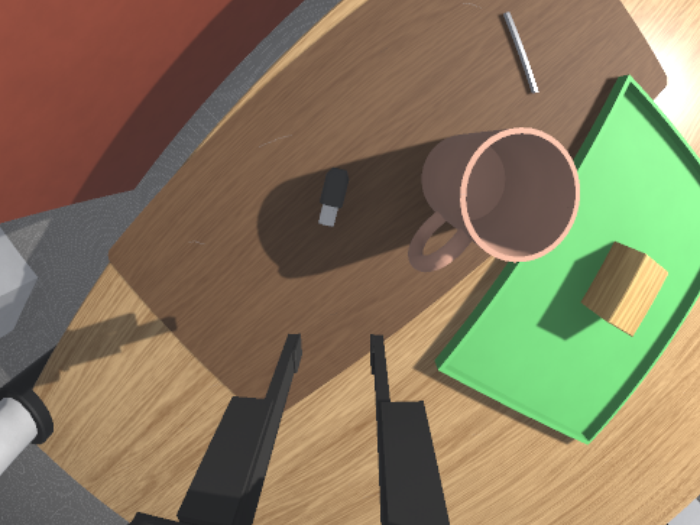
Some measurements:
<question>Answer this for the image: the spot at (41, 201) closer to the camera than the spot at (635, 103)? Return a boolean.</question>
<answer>false</answer>
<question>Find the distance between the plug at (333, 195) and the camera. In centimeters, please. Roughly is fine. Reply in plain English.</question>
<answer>Approximately 28 centimeters.</answer>
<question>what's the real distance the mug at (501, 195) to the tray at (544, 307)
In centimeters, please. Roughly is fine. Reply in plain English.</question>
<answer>About 11 centimeters apart.</answer>
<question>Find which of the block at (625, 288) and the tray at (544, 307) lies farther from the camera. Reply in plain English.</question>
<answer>The tray is farther.</answer>
